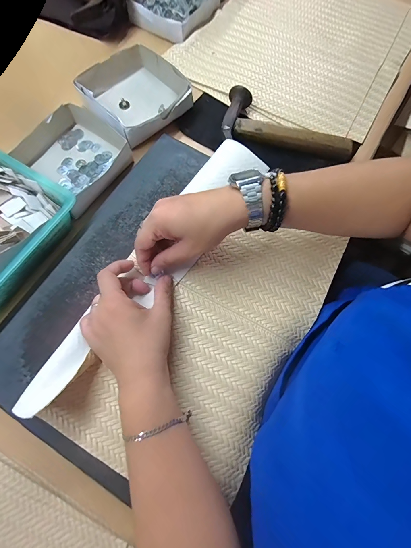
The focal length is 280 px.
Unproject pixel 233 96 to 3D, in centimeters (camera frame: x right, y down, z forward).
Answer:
(4.5, -28.2, 43.9)

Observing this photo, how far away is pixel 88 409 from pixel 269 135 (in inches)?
17.27

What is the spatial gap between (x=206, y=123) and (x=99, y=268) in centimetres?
29.2

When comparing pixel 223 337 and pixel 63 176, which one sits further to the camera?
pixel 63 176

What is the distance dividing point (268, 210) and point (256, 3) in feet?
1.713

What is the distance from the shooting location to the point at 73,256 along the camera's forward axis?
13.91 inches

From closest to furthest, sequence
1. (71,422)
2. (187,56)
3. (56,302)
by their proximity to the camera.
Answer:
1. (71,422)
2. (56,302)
3. (187,56)

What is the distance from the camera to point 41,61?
52.3cm

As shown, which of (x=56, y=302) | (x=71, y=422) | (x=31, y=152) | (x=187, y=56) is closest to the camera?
(x=71, y=422)

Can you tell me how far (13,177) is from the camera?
13.90 inches

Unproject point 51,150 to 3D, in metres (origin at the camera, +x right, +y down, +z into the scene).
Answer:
(-0.239, -0.192, 0.431)

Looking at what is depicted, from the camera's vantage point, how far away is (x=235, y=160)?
0.356m

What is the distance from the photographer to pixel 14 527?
27.0cm

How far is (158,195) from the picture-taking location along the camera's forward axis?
0.384m

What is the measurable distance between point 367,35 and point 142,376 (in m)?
0.685

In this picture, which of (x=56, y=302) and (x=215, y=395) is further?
(x=56, y=302)

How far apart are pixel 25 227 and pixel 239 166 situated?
274 millimetres

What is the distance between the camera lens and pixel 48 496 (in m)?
0.283

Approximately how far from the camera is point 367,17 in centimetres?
52.7

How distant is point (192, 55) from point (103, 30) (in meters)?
0.175

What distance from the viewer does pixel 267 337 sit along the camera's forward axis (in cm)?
32.0

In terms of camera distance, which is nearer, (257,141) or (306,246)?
(306,246)

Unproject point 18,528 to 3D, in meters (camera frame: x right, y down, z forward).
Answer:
(-0.182, 0.248, 0.270)
